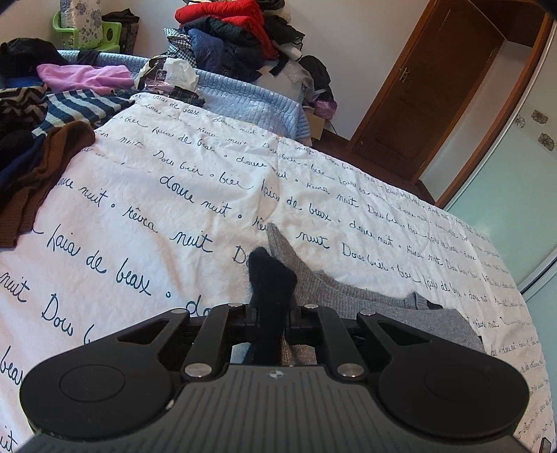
* **camera depth of the surface at (473, 283):** 17.3 inches
* **measured depth of the surface at (185, 223):** 10.4 inches
* **the surface at (377, 186) distance to camera:** 21.6 inches
* **the surface at (389, 107) distance to camera:** 78.9 inches
* **the surface at (363, 237) z distance from camera:** 15.1 inches
* **the surface at (160, 42) distance from viewpoint:** 66.0 inches
